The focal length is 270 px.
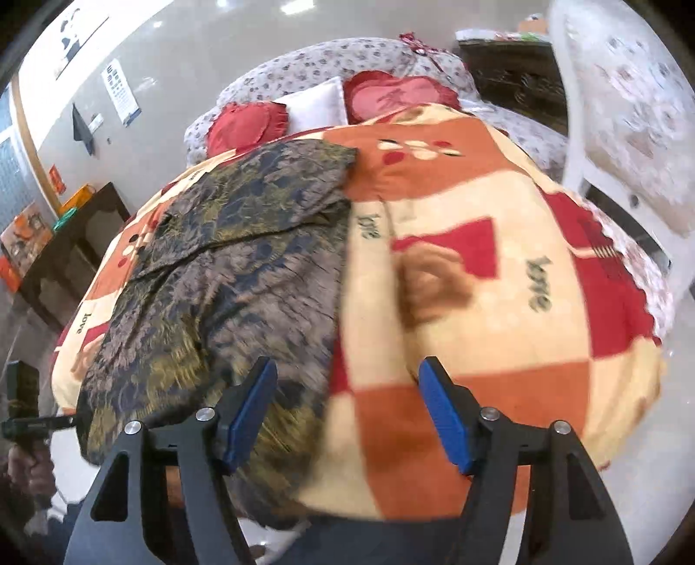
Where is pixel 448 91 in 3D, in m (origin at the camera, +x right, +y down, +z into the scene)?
(0.371, -0.747, 0.735)

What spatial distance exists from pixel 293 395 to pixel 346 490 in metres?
0.07

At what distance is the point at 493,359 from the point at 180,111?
5.781ft

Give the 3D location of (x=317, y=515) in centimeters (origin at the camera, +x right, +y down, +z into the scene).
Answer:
(-2.0, 14.4, 12.7)

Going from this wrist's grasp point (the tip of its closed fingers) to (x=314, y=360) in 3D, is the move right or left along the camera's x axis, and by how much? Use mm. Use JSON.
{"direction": "left", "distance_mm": 25}

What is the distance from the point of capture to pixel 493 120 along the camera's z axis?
2.002ft

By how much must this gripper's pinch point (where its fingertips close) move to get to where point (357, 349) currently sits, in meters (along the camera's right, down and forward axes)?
(0.005, 0.007, 0.069)

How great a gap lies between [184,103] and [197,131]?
1.342ft

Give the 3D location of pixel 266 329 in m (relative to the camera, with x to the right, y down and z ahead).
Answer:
(-0.066, 0.030, 0.207)

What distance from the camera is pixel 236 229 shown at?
0.34 metres

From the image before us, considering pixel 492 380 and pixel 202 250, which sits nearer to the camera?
pixel 492 380

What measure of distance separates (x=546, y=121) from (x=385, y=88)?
2.215ft

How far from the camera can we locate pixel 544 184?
31.7 cm

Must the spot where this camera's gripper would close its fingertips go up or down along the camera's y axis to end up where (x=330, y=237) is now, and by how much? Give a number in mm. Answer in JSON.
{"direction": "up", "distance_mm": 97}

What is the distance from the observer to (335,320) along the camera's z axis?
0.703 ft

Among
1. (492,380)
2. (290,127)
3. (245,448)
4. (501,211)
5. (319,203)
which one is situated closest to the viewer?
(245,448)

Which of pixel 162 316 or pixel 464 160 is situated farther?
pixel 464 160

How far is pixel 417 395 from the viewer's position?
0.19 meters

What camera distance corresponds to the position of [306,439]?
14.5 centimetres

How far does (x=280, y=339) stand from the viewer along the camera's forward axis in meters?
0.20

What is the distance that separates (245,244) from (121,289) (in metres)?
0.32

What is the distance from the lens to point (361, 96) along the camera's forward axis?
81.6 cm

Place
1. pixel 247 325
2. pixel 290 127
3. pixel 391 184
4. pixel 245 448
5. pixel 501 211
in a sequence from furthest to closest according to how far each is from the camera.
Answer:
pixel 290 127 > pixel 391 184 > pixel 501 211 > pixel 247 325 > pixel 245 448

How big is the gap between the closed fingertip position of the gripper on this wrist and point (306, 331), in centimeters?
8.4

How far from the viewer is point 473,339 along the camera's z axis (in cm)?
21.2

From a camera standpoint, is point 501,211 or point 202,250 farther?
point 202,250

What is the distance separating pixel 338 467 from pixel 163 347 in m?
0.21
